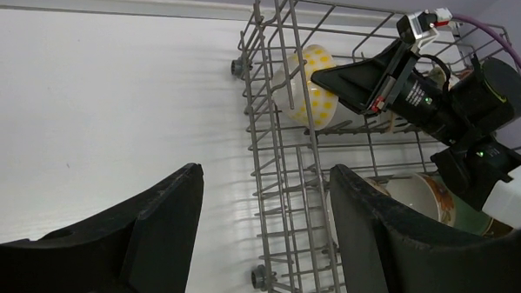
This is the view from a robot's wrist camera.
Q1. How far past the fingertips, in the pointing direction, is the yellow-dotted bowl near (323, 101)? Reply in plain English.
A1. 22.7 cm in the pointing direction.

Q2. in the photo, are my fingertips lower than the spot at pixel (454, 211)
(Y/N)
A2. N.

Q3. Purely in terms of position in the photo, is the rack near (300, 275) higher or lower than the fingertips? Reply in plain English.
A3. The rack near (300, 275) is lower in the photo.

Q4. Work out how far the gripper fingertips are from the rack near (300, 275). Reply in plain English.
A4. I'd put it at 40.3 cm.

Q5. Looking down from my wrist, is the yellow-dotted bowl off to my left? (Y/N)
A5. N

